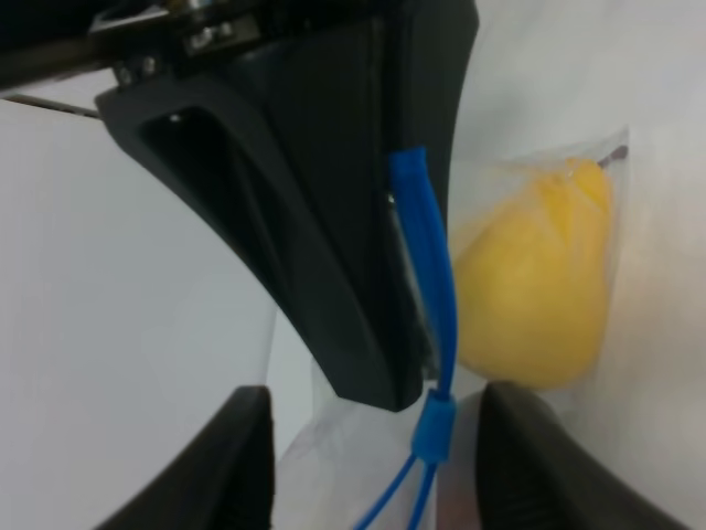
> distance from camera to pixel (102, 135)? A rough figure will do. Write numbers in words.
forty-five centimetres
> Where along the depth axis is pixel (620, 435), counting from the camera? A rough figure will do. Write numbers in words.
twenty-six centimetres
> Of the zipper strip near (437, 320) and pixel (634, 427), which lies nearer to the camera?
the zipper strip near (437, 320)
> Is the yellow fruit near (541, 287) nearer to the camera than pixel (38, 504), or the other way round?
the yellow fruit near (541, 287)
